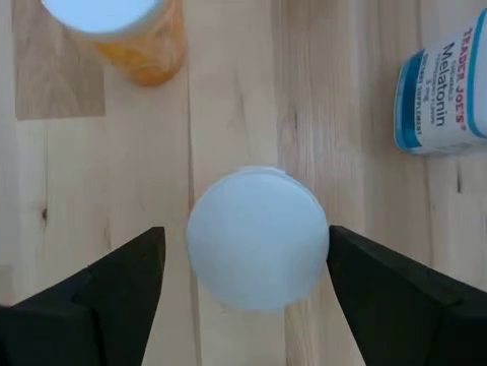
<question>In a mirror-image copy of this photo, is the white bottle near [466, 101] to the left or right of the white cap near [258, 229]?</question>
<answer>left</answer>
<question>If the orange bottle near [134, 28] got shoved toward the white cap near [258, 229], would it move to the right from the camera's view?</question>
<answer>yes</answer>
<question>To protect a centred gripper from the orange bottle near [134, 28], on which side should a bumper pad go, left or right?</question>
<answer>left</answer>
<question>Trimming the image upward from its lower edge, which of the white cap near [258, 229] or the orange bottle near [134, 28] is the last to be trimmed off?</question>
<answer>the orange bottle</answer>
<question>In photo terms, if a rope tied to the white bottle near [466, 101] is pulled leftwards, does the white bottle near [466, 101] move toward the centre or away from the centre?</question>
<answer>toward the centre</answer>
